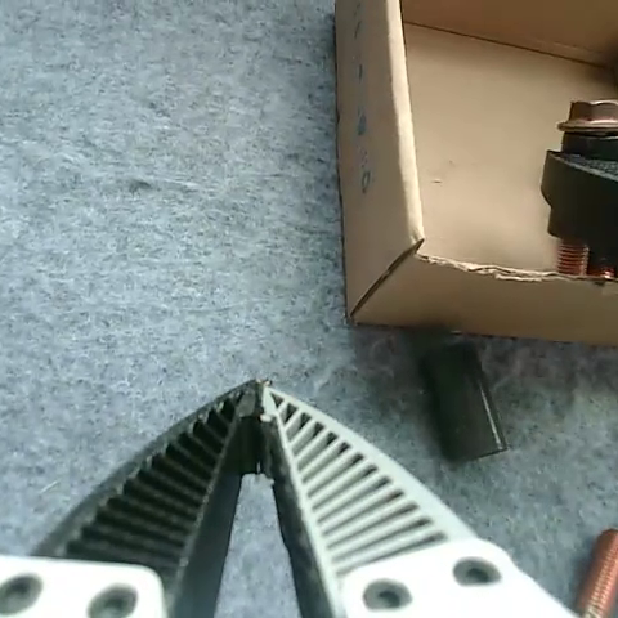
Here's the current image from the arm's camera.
Operator: Would you mind estimating how wide the loose sleeve is in cm? Roughly is fine.
Robot: 2 cm
Operator: Please tell me the depth of the loose sleeve as seen from the camera. Answer in cm. Roughly is fine.
Robot: 18 cm
Operator: From this vantage point, how far off is the short bolt in cm? Roughly is fine.
Robot: 17 cm
Operator: Looking at this picture, how long is the loose sleeve in cm? Roughly is fine.
Robot: 4 cm
Operator: Distance between the loose sleeve at (464, 403) and the short bolt at (601, 572) please
Answer in cm. Roughly is fine.
Robot: 6 cm
